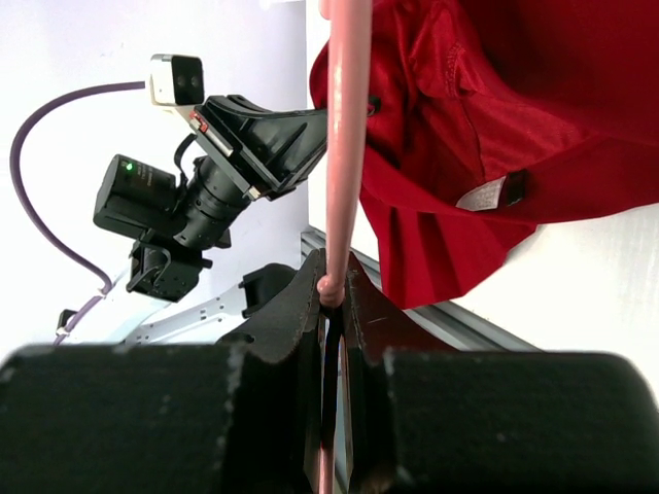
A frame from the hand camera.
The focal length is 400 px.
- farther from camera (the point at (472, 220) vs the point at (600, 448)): point at (472, 220)
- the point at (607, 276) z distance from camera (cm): 21.3
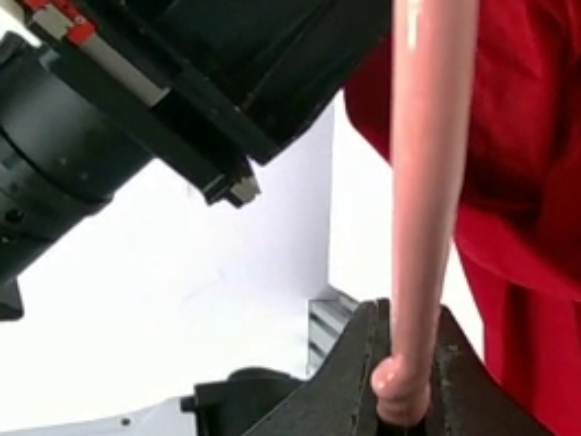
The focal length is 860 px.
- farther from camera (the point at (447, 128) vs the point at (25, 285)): point at (25, 285)
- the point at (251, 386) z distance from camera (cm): 57.4
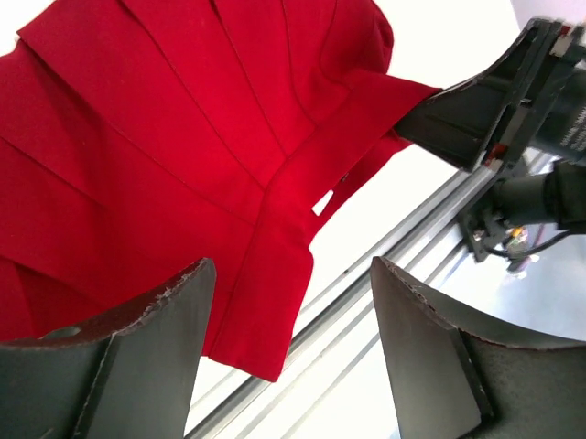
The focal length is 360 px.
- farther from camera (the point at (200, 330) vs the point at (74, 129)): point at (74, 129)
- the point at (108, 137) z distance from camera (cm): 20.5
